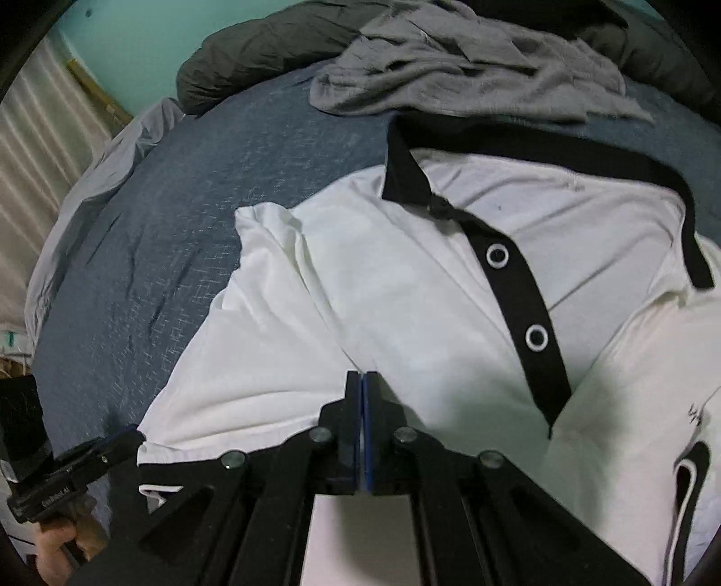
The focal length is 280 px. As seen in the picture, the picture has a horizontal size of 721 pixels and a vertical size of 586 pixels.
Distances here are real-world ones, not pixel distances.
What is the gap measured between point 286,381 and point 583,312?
0.148m

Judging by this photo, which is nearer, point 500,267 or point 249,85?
point 500,267

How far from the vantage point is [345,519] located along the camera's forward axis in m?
0.096

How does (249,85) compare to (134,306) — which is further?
(249,85)

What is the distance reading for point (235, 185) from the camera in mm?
256

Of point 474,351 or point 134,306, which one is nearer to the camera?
point 474,351

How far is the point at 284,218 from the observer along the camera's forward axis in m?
0.177

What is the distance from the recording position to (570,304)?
10.5 centimetres

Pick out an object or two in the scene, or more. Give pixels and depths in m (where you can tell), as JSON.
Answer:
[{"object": "white polo shirt", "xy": [406, 289], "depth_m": 0.132}, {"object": "grey garment", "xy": [473, 68]}, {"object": "dark duvet", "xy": [253, 50]}]

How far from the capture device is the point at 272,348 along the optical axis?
13.6 centimetres

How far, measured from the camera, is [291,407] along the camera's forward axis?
12.0 cm

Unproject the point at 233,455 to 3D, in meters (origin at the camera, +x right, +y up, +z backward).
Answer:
(-0.037, -0.043, -0.067)

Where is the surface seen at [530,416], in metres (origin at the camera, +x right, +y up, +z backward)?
(0.070, -0.044, -0.092)

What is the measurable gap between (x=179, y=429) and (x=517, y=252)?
211 mm

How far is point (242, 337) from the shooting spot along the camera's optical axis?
14.3 centimetres

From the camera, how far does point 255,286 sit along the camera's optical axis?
6.09 inches

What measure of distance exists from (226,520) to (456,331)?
4.32 inches

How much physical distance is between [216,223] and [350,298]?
182 mm
